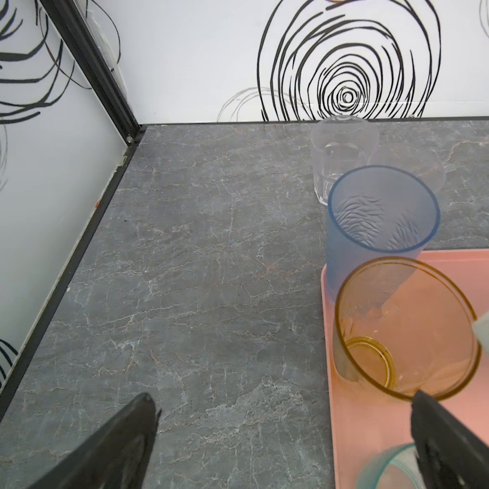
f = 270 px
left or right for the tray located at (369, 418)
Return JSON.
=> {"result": "right"}
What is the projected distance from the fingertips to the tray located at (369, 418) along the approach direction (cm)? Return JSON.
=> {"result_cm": 10.2}
